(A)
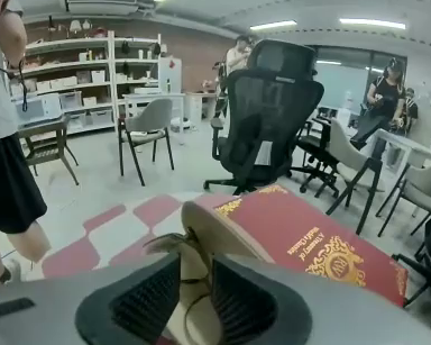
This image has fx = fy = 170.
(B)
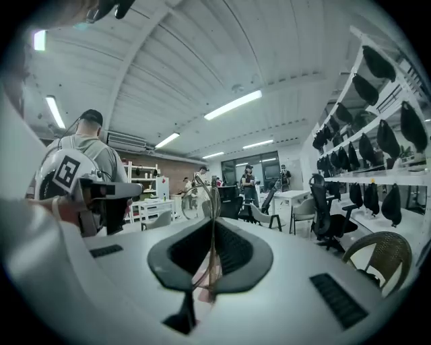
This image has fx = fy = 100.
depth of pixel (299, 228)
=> 1.62m
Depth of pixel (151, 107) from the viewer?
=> 1.86m
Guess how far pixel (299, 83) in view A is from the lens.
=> 0.74m
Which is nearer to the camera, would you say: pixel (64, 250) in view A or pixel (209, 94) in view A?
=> pixel (64, 250) in view A
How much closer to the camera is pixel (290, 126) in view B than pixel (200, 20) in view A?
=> 0.69m
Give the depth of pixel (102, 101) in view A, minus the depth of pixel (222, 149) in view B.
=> -1.66m
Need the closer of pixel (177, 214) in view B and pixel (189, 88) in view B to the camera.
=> pixel (189, 88) in view B
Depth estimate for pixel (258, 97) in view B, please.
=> 1.45m
